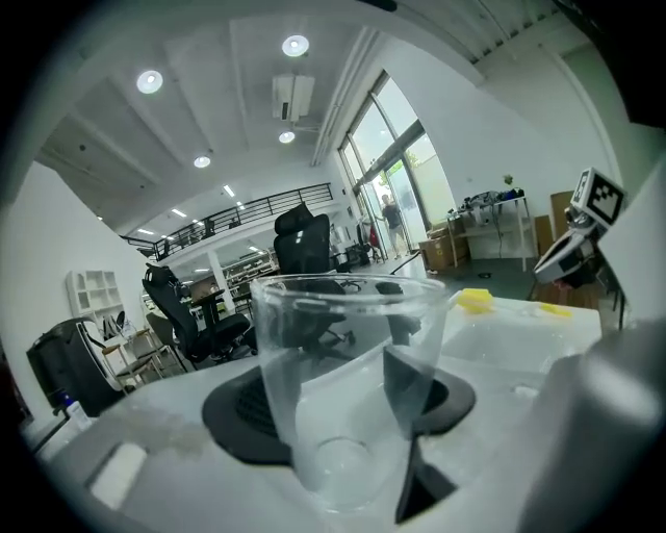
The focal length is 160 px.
Depth to the surface at <233, 150>, please. In meters, please. Reply in plain English.

I'd estimate 3.95 m.

Say how far the surface at <233, 150> is from the surface at <286, 133>. In meters, please. Reply in plain English.

Close to 2.06 m.

What depth would a depth sensor at the camera report for the surface at <234, 181> in meters? Reply in plain English.

4.43 m from the camera.

In terms of distance to the camera, which is greater: the surface at <400, 210> or the surface at <317, 161>? Reply in plain English.

The farther one is the surface at <317, 161>.

Tell me the distance from the viewpoint to the surface at <286, 133>. In meters, please. Reply in plain English.

Looks like 3.62 m.

Is the surface at <378, 235> further back in the scene than the surface at <425, 200>?

Yes.

